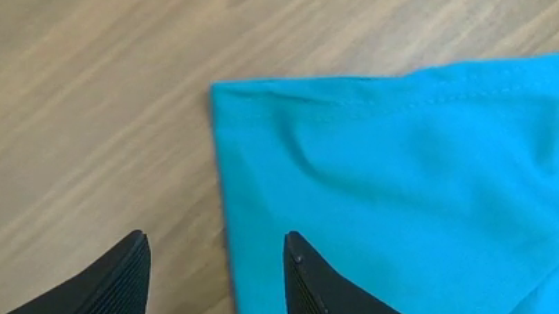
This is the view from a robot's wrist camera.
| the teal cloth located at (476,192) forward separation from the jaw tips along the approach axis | 4 centimeters |
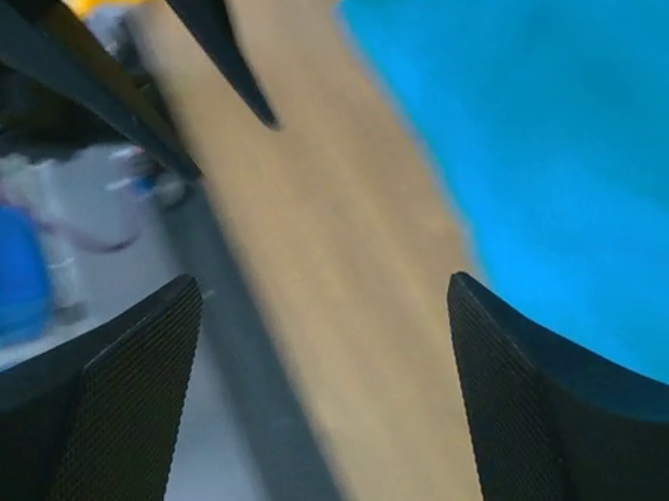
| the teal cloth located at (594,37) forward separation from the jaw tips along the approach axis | 9 centimeters |
